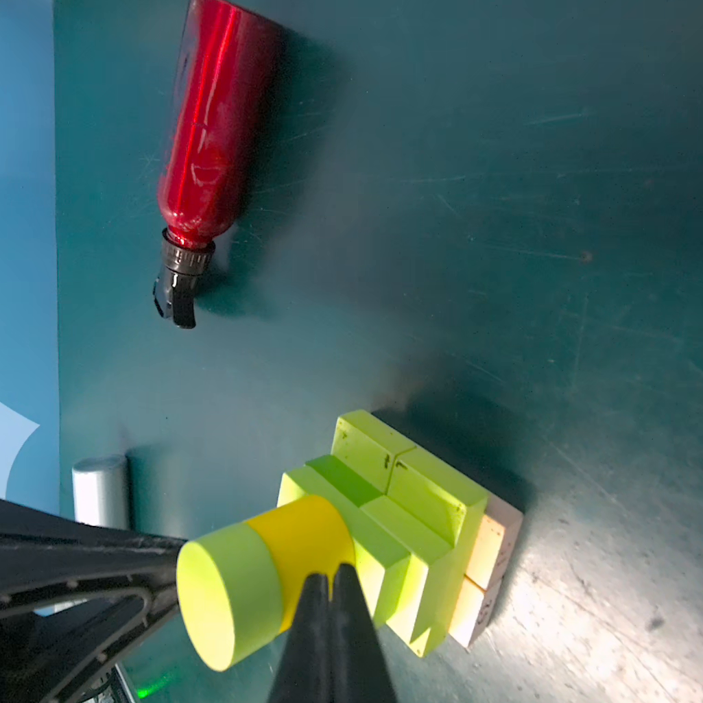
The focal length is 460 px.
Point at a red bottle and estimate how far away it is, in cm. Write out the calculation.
Position in the image: (212, 132)
Edge pixels: (169, 154), (248, 169)
Apparent size = √((248 − 169)² + (169 − 154)²) = 80 px
Physical size ≈ 4.1 cm
Depth = focal length × physical size ÷ apparent size = 460 × 4.1 ÷ 80 = 23.6 cm
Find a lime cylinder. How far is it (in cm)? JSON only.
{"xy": [225, 594], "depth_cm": 11.4}
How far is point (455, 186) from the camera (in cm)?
17.2
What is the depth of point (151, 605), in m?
0.13
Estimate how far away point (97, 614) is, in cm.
13.4
